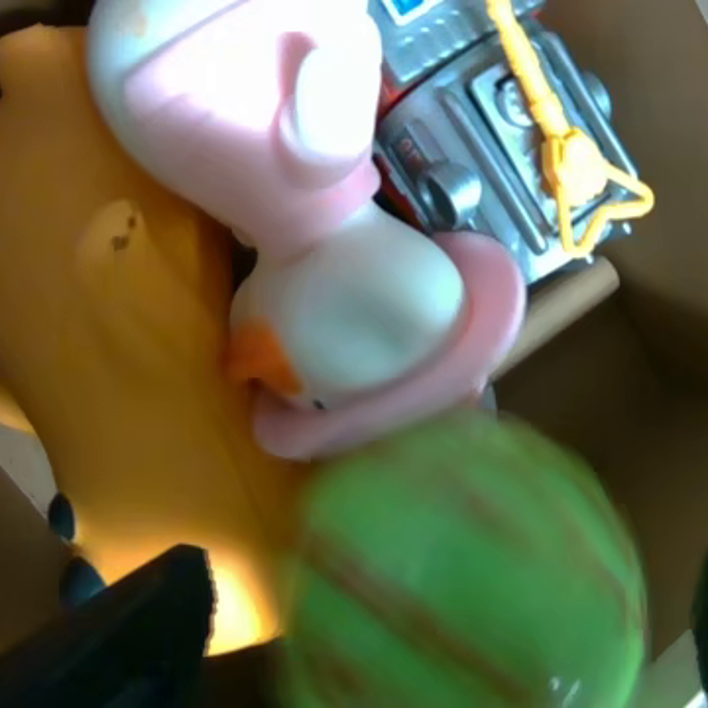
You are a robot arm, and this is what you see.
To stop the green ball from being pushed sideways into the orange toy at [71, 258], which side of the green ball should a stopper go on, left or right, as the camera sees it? left
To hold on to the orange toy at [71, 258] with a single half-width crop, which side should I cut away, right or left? right
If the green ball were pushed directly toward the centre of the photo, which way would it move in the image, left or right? left
